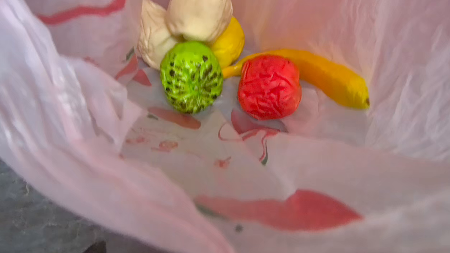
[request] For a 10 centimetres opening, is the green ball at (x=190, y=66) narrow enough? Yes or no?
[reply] yes
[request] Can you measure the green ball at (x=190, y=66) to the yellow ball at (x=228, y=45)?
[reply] roughly 8 centimetres
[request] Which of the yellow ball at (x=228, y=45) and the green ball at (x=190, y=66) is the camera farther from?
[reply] I'd go with the yellow ball.
